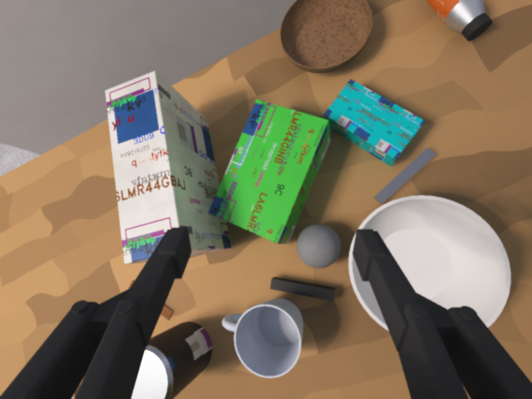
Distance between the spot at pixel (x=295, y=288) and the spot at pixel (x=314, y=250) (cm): 7
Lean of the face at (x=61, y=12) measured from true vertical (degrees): 0
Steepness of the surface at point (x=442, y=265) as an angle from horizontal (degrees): 0
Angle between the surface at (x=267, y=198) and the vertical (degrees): 90
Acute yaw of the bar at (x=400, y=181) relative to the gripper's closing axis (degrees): 43
